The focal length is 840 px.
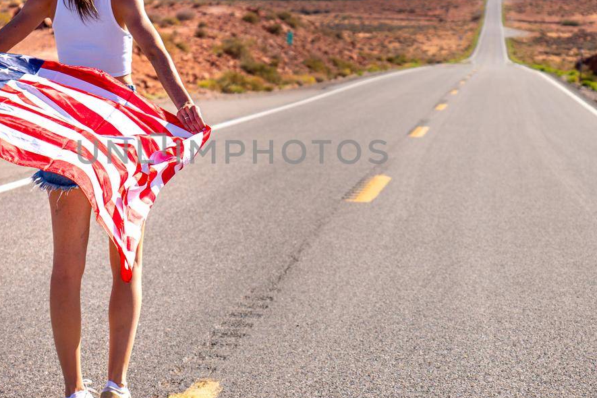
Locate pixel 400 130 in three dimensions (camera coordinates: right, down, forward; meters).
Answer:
(1.56, -1.06, 13.00)

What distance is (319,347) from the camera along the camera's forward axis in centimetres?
426

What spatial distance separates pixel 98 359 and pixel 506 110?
13.8 meters

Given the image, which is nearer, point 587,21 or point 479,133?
point 479,133

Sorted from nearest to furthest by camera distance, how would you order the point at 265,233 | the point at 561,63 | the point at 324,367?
the point at 324,367 → the point at 265,233 → the point at 561,63

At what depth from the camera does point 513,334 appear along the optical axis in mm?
4560

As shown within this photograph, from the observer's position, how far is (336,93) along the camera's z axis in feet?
66.4

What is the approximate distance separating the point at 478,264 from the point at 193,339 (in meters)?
2.39

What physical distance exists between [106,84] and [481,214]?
482 cm

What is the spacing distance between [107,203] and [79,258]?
0.35m

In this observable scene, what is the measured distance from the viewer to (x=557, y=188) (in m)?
8.68

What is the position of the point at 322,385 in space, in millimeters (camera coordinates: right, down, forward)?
(101, 828, 3810)

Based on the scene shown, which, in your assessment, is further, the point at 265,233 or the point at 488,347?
the point at 265,233

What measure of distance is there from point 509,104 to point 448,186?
983cm

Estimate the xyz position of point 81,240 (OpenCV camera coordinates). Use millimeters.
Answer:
(-839, 162, 3208)

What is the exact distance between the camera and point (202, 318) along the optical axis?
181 inches

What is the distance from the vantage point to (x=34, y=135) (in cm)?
294

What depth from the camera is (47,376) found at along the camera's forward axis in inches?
148

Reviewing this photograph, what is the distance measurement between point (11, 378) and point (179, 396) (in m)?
0.78

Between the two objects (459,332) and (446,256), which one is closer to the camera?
(459,332)

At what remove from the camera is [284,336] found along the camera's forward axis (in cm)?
440

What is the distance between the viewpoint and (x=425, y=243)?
636 cm

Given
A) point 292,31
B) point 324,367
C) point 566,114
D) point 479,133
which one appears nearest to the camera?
point 324,367
